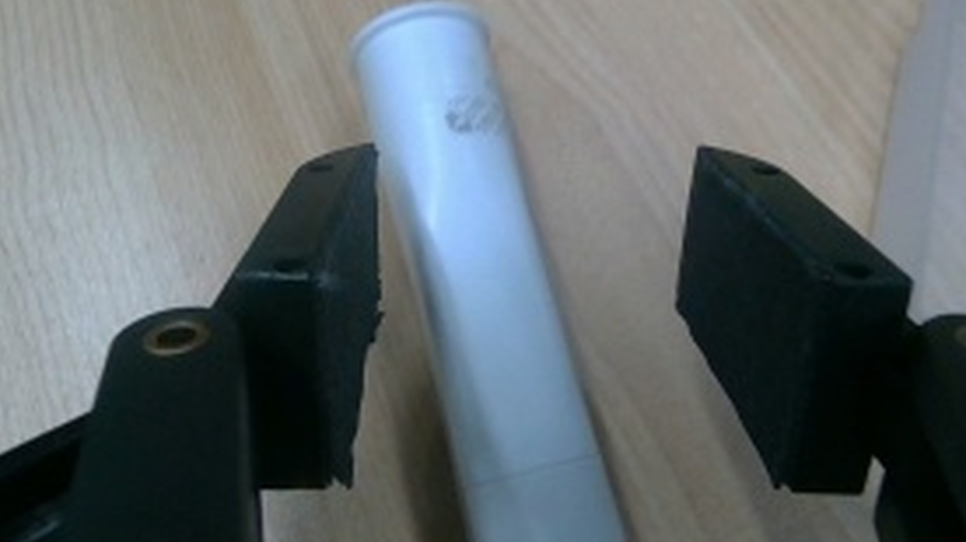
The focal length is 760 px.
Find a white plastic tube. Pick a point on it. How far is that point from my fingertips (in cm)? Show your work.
Where the fingertips would meet: pixel (517, 218), depth ≈ 11.2 cm
White plastic tube: pixel (533, 477), depth ≈ 10.5 cm
Ahead = object depth - fingertip depth = 10.5 - 11.2 = -0.7 cm
Right of the fingertips ≈ 0.2 cm
Down from the fingertips ≈ 3.5 cm
Distance = √(ahead² + right² + down²) = √((-0.7)² + 0.2² + 3.5²) = 3.6 cm
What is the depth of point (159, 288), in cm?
13.1
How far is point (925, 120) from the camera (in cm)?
15.7
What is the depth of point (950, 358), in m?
0.064
